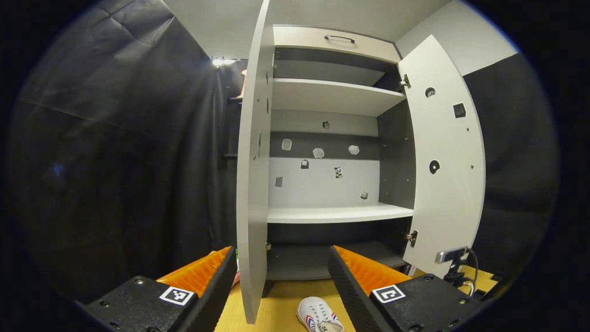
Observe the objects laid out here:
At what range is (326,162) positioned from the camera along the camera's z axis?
79.4 centimetres

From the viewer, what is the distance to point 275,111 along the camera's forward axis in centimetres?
78.4

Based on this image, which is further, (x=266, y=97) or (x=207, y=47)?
(x=207, y=47)

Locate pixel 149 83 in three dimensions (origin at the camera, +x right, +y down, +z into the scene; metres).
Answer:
(-0.538, -0.358, 0.470)

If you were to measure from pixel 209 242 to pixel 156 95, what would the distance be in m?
0.952

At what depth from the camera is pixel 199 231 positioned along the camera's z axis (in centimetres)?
86.5

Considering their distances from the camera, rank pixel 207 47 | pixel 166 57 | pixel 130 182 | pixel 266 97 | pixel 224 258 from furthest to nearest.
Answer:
pixel 207 47 → pixel 166 57 → pixel 130 182 → pixel 266 97 → pixel 224 258

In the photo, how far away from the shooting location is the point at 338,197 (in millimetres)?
785

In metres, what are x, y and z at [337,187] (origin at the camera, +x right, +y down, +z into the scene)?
(0.187, 0.107, 0.789)

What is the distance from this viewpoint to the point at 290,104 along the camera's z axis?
0.724 meters

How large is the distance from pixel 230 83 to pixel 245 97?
3.359ft

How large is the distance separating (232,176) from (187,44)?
0.891 m

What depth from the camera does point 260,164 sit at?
31.0 cm

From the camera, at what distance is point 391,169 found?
688 mm

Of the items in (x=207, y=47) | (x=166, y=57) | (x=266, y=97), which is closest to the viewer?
(x=266, y=97)

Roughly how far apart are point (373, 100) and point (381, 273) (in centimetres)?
69.1

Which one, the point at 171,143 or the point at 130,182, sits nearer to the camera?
the point at 130,182

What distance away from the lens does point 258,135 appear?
0.932 ft

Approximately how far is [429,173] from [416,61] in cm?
41.3

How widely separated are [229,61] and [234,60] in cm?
3.5

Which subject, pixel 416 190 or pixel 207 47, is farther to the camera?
pixel 207 47

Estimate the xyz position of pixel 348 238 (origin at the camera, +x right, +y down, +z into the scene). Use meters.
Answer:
(0.244, 0.369, 0.752)

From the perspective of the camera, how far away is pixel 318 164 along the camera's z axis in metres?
0.791
